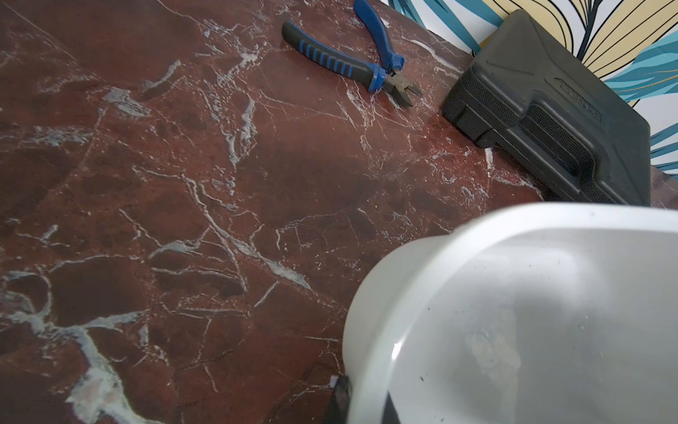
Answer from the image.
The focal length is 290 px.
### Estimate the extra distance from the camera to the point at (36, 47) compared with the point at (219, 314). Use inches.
1.6 inches

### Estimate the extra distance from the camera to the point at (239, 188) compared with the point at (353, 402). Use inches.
6.1 inches

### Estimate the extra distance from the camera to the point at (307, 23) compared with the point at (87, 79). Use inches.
3.8 inches

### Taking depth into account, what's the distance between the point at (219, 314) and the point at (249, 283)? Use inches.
1.0 inches

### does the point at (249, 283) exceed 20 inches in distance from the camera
no

